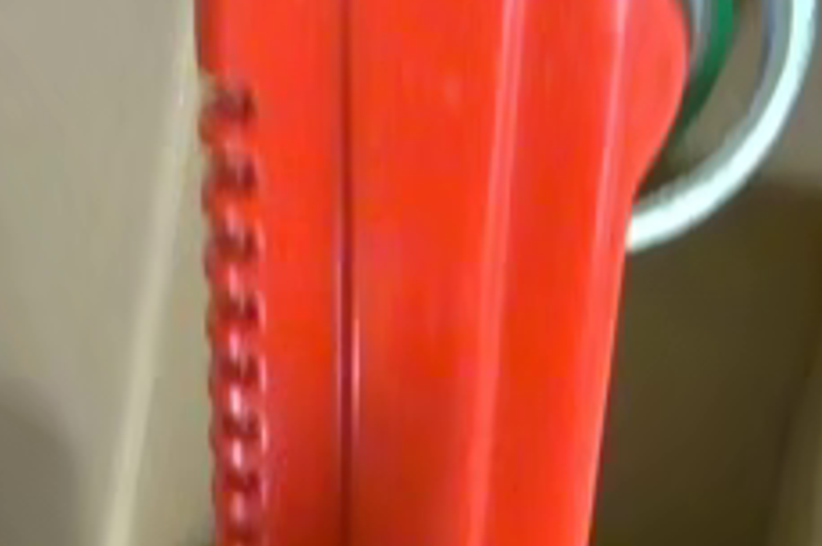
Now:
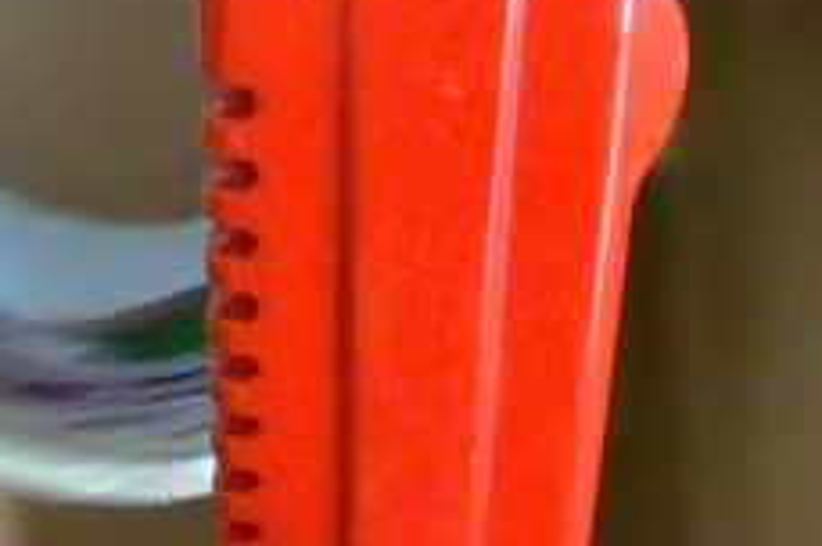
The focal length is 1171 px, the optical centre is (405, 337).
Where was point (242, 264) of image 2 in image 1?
moved
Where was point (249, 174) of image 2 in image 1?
on the gripper
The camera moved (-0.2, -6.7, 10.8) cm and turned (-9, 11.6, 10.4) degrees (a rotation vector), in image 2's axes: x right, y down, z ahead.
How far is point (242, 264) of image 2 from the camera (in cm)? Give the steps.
Same point in image 1: it moved, so can't triangulate
Depth by eye ≈ 6.5 cm
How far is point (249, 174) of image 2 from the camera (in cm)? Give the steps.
Same point in image 1: it moves with the camera, so can't triangulate
Depth by eye ≈ 6.5 cm
